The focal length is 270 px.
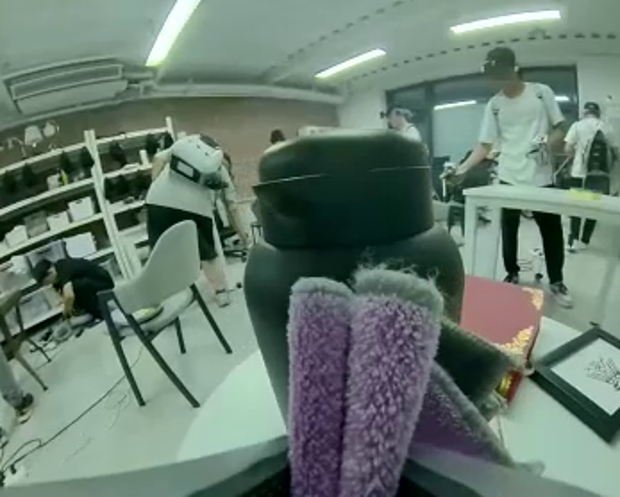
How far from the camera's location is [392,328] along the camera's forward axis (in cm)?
5.8

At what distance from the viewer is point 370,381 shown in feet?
0.187

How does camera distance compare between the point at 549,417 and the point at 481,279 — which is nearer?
the point at 549,417

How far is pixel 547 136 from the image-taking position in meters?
1.225

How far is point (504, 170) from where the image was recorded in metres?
1.507

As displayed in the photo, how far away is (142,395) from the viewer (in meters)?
1.220

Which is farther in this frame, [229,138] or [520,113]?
[229,138]

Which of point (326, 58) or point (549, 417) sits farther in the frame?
point (326, 58)

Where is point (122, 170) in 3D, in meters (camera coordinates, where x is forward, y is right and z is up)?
(3.077, -2.307, 1.030)

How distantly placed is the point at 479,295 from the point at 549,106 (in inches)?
68.03

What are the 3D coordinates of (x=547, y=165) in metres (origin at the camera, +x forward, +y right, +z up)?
(1.277, 1.389, 0.573)

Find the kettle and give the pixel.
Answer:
(340,215)

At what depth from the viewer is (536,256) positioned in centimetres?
213.2

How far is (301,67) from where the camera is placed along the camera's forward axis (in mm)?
4063

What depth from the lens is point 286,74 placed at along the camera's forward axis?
423.8 cm

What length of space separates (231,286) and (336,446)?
8.847ft

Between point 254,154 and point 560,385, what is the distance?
199.39 inches

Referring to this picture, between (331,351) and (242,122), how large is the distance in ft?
16.859

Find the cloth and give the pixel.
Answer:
(352, 392)
